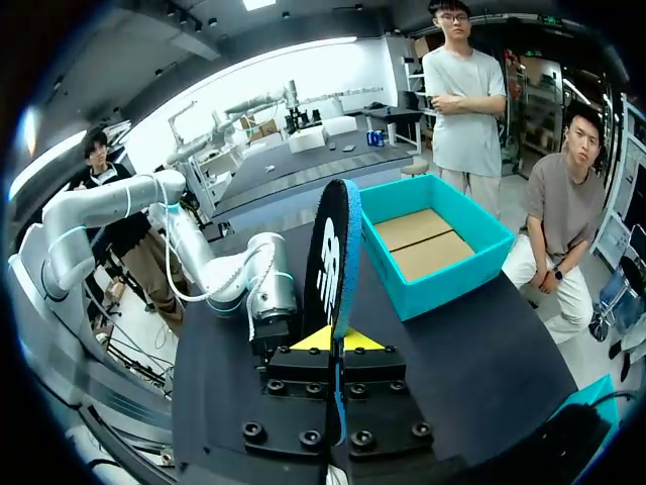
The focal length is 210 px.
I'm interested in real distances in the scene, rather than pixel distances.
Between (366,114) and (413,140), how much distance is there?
0.98 metres

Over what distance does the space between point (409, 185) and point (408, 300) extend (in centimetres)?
41.2

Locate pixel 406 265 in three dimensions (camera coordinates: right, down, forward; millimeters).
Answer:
(181, 45, 551)

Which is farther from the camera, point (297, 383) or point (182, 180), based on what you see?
point (182, 180)

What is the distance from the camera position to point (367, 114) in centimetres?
329.8

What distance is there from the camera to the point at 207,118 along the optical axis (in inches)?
50.08

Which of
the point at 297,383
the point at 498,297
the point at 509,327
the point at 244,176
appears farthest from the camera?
the point at 244,176

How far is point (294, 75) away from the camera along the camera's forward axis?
10.269 feet

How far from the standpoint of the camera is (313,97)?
2.96 metres

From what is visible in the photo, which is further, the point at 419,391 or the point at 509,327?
the point at 509,327

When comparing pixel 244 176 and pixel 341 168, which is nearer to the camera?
pixel 341 168

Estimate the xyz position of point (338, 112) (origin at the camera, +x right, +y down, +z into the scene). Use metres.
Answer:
(-0.007, -2.408, 3.209)

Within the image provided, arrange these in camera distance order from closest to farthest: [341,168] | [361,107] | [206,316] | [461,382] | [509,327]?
[461,382], [509,327], [206,316], [341,168], [361,107]

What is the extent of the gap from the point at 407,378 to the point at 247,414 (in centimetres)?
34.7

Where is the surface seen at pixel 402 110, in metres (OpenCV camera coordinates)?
(1.093, -2.388, 2.994)

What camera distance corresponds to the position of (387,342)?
1.349ft

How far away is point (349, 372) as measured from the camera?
75 mm

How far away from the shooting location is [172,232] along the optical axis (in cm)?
45.6

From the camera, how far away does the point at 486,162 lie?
82.7 cm

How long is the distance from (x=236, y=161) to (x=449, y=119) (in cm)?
391.9

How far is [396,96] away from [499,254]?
4.72m

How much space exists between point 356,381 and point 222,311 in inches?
18.62

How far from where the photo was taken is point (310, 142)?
167.0cm
